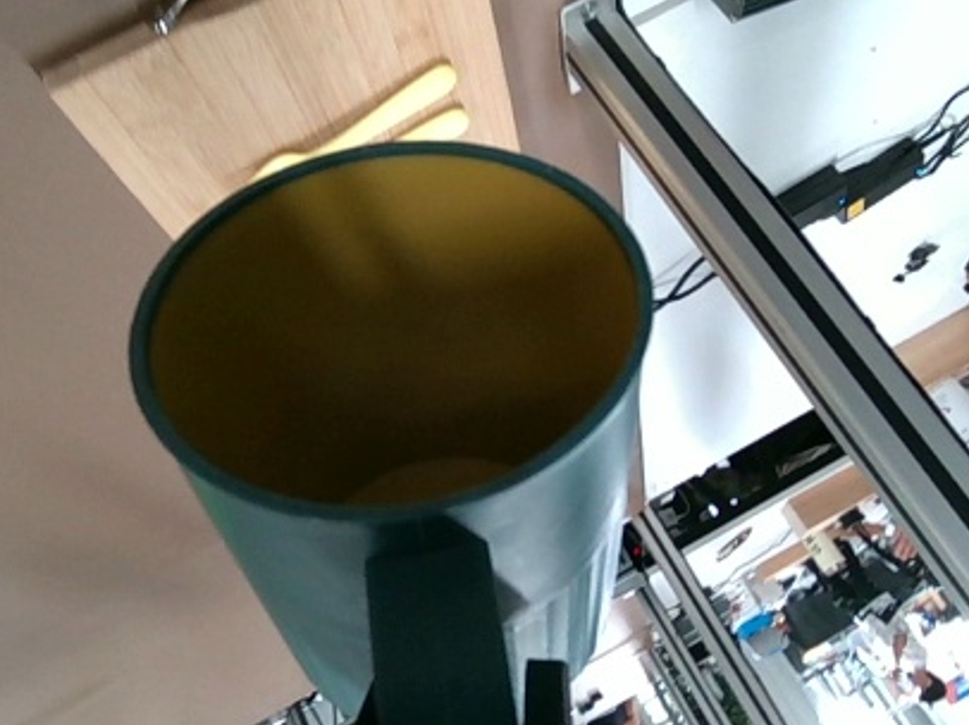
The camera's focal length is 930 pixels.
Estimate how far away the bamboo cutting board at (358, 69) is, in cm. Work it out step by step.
Actual size: about 23.6 cm
Opposite edges: (120, 178), (489, 10)
Size in the image = sqrt((489 - 120)^2 + (178 - 10)^2) = 405 px
Depth = focal length * actual size / size in the image = 930 * 23.6 / 405 = 54.2 cm
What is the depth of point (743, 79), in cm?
78.1
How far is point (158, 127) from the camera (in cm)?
50.8
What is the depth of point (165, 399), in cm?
14.3
